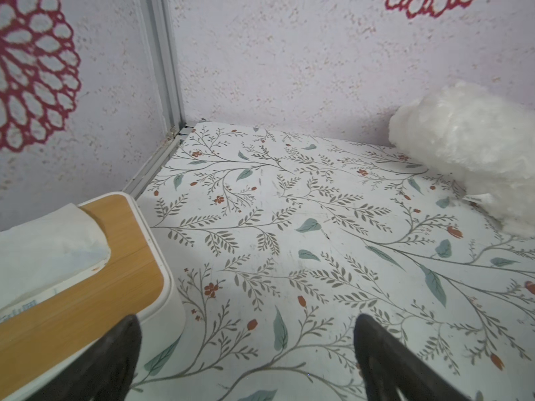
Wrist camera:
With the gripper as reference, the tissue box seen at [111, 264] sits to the left.
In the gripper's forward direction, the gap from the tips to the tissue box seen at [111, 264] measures six centimetres.
